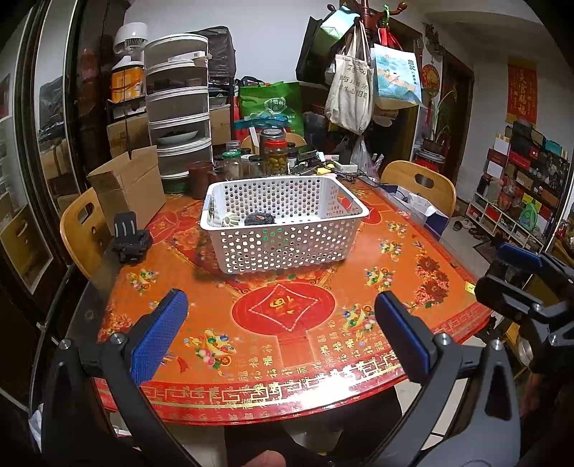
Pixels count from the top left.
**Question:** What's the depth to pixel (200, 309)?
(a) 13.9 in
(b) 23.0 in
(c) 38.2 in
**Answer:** (a)

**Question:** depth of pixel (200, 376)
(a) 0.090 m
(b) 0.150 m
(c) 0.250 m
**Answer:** (c)

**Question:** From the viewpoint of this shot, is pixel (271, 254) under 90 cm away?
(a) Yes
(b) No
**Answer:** (a)

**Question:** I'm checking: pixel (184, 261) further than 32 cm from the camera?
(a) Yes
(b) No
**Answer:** (a)

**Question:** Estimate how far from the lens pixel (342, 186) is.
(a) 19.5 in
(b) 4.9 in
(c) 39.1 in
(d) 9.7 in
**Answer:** (a)

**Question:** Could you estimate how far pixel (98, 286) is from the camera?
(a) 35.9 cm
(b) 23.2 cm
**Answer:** (a)

